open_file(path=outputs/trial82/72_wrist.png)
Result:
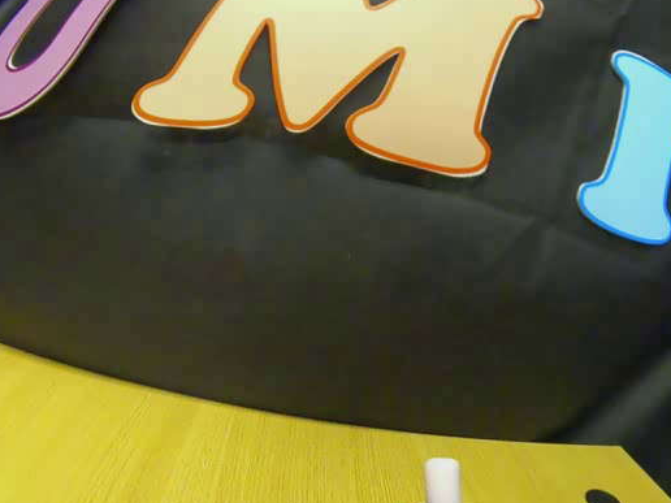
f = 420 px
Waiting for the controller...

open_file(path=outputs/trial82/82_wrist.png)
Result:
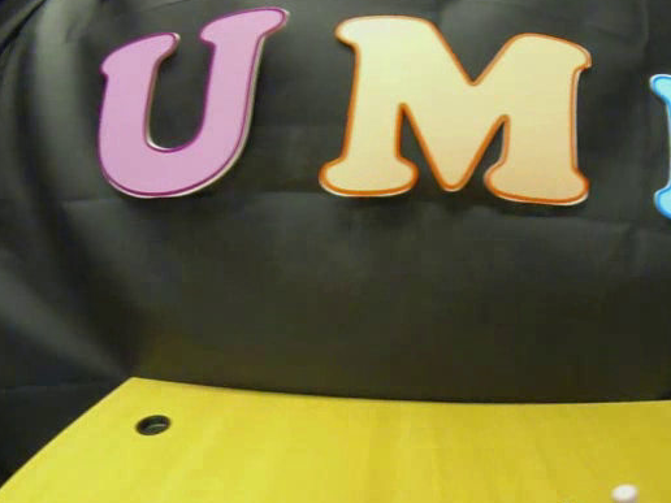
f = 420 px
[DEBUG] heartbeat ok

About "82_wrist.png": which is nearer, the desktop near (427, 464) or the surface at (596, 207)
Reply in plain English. Pretty sure it's the desktop near (427, 464).
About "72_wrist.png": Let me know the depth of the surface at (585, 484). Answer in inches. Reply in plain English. About 15.2 inches.
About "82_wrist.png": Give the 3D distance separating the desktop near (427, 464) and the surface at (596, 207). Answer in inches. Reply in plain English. They're about 18.2 inches apart.
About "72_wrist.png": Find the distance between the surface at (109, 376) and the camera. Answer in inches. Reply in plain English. Approximately 18.1 inches.
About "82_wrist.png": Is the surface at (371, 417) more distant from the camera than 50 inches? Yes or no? No
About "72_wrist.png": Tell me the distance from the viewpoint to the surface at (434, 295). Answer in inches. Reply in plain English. It's roughly 17.5 inches from the lens.
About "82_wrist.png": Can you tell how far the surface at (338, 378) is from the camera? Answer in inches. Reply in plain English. Maybe 23.6 inches.
